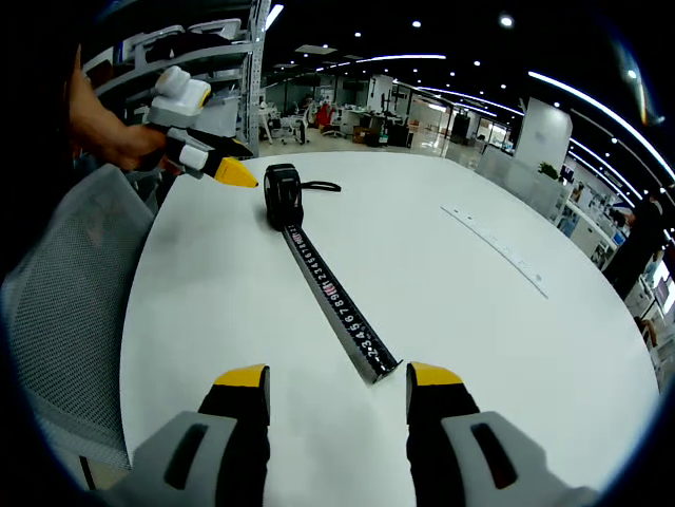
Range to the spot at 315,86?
The spot at 315,86 sits about 4513 mm away.
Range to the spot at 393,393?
The spot at 393,393 sits about 157 mm away.
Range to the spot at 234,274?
The spot at 234,274 sits about 237 mm away.
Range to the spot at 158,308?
The spot at 158,308 sits about 181 mm away.
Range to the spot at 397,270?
The spot at 397,270 sits about 271 mm away.
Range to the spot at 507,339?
The spot at 507,339 sits about 199 mm away.
